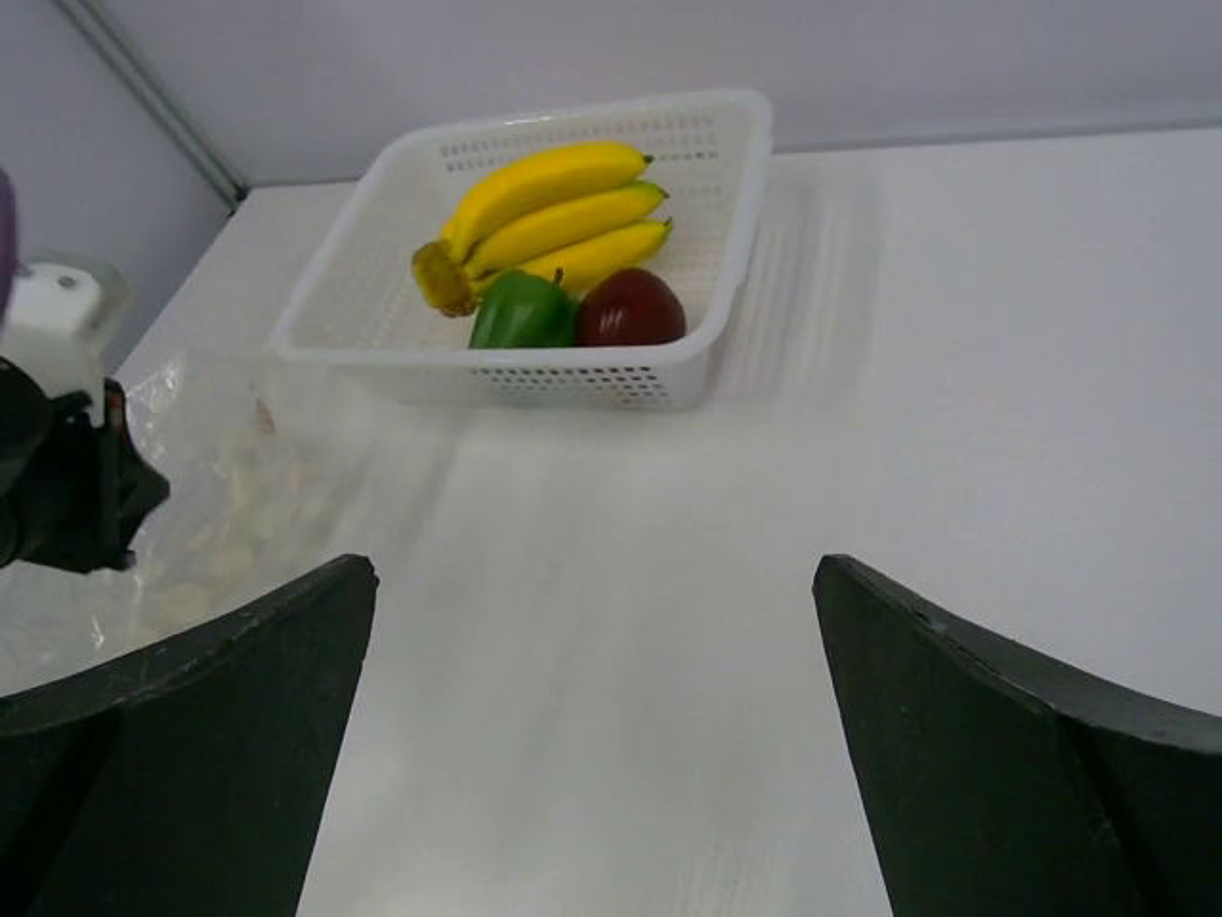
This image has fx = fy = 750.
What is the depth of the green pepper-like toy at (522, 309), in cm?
55.3
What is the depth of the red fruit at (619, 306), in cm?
52.0
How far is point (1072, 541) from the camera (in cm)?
40.6
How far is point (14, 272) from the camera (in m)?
0.320
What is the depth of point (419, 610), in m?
0.508
